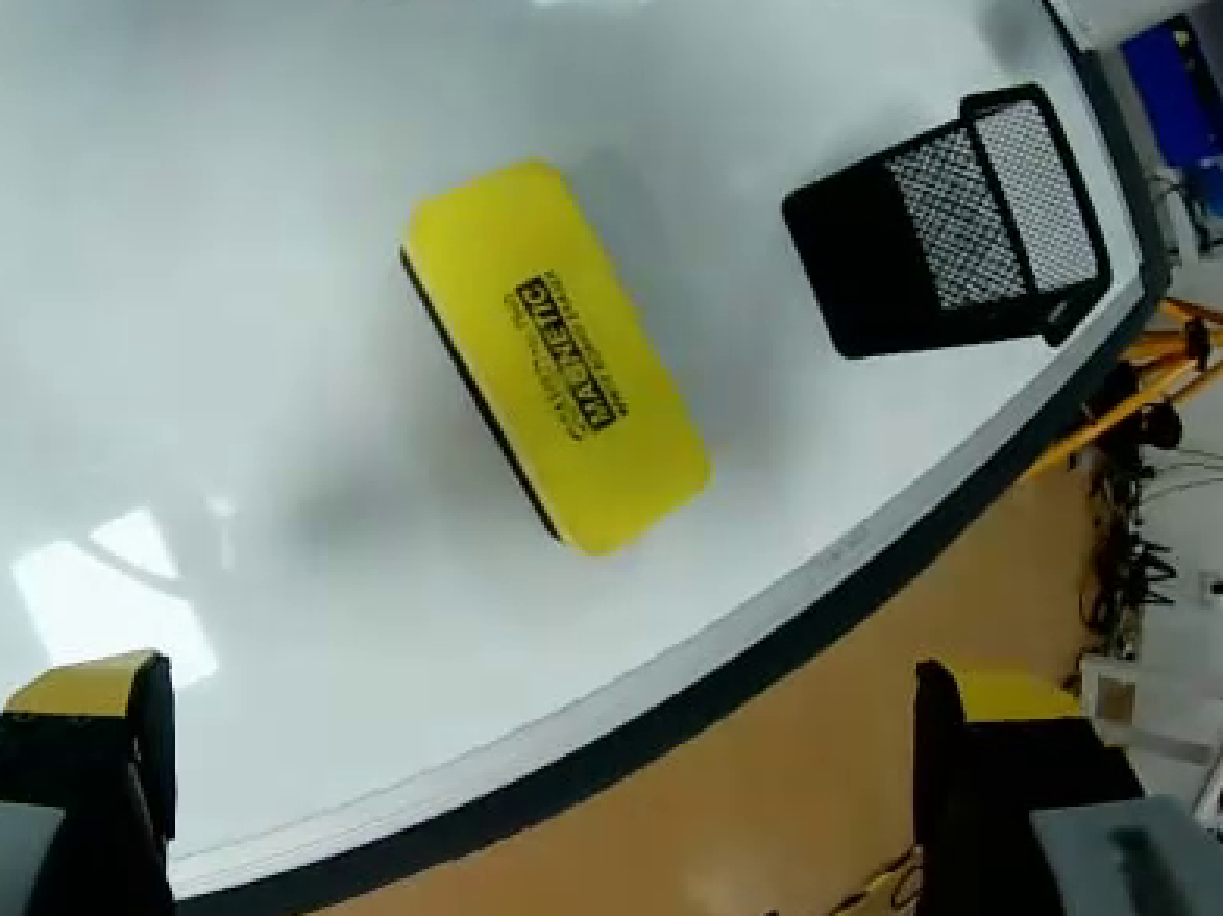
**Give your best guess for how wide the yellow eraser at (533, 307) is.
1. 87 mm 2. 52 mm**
2. 52 mm

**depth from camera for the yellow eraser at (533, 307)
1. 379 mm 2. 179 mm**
2. 179 mm

